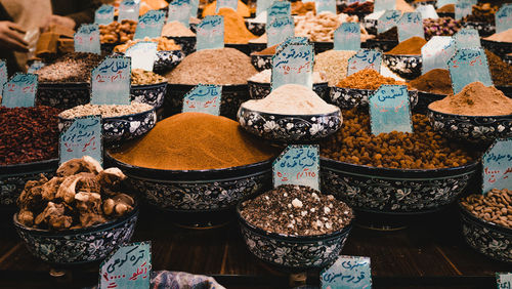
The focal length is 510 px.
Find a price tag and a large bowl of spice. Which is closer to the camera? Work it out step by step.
Price tag: pixel (390, 110), depth ≈ 134.8 cm
Large bowl of spice: pixel (76, 213), depth ≈ 101.1 cm
Compare the depths: 101.1 < 134.8
Answer: large bowl of spice
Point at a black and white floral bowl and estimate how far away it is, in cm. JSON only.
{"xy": [78, 241], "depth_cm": 98.7}
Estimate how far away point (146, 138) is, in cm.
130.8
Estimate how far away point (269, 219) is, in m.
1.078
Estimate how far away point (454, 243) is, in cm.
125.3
